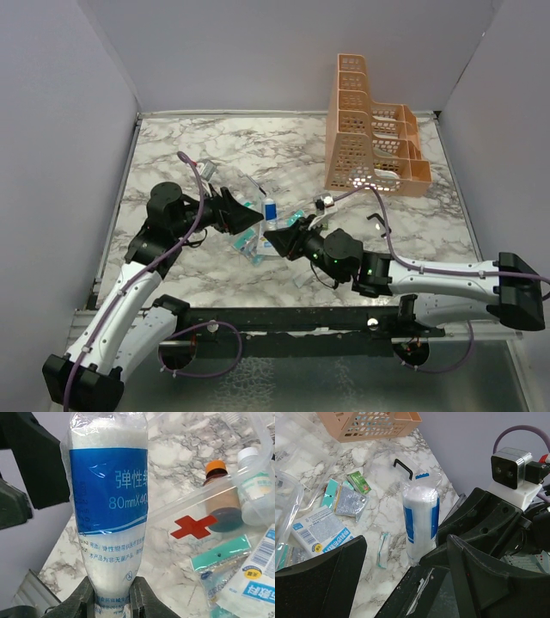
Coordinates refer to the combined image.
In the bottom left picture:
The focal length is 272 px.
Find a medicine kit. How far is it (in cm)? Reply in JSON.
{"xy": [191, 526], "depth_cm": 32.6}
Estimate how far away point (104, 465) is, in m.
0.107
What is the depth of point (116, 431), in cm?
10.5
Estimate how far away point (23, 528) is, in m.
0.634
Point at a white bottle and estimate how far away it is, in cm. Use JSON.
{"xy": [256, 485], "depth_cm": 27.4}
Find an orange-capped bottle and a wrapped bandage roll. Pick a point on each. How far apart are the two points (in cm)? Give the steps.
Orange-capped bottle: at (216, 495), depth: about 27.7 cm
Wrapped bandage roll: at (108, 512), depth: about 11.3 cm
Gap in the image plane: about 10.7 cm
Depth gap = 27.7 - 11.3 = 16.4 cm
Straight-line distance = sqrt(gap in the image plane^2 + depth gap^2) = sqrt(10.7^2 + 16.4^2) = 19.6 cm
